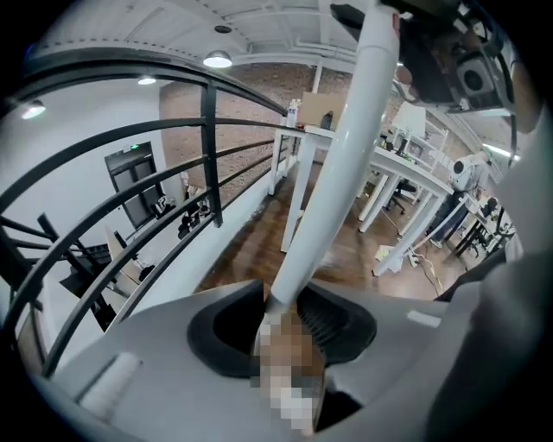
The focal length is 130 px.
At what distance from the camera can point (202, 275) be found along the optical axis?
2.228 ft

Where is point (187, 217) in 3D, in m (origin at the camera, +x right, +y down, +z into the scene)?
(-2.921, 0.034, 3.808)

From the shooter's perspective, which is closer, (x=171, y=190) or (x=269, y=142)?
(x=269, y=142)

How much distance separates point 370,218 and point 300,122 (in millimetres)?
1115

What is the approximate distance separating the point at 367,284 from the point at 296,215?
0.735 meters

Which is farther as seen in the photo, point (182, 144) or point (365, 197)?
point (182, 144)

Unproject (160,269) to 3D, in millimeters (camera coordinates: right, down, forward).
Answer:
(-528, 240, 450)

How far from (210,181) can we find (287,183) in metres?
1.396

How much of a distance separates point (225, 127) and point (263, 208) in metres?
3.533

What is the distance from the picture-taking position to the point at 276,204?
4.689 feet

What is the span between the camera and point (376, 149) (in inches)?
15.77

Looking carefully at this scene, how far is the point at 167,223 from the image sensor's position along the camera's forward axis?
45.6 cm

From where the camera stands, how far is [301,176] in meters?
0.581

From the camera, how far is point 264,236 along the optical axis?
1.035m

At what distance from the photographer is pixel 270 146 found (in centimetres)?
331.5

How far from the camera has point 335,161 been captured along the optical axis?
0.075 meters

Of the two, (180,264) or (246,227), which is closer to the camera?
(180,264)
